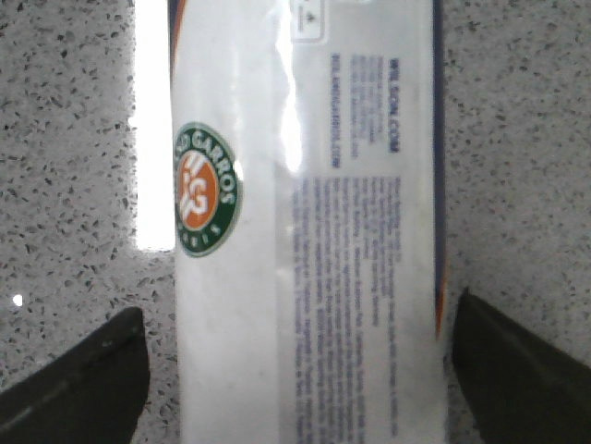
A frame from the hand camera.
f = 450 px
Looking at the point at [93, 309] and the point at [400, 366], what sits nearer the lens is the point at [400, 366].
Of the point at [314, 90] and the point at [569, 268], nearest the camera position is the point at [314, 90].
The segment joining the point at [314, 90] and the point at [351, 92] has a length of 0.8 cm.
